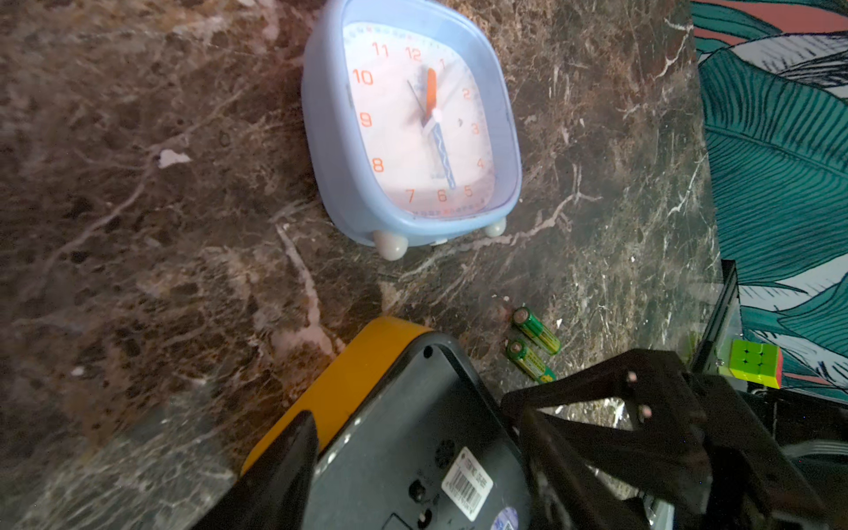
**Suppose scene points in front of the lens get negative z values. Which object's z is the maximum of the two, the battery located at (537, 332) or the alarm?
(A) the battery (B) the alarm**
(B) the alarm

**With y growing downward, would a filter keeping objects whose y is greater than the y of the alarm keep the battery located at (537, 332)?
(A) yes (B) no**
(A) yes

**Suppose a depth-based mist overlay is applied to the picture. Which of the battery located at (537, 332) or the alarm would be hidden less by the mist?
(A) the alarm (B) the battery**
(A) the alarm

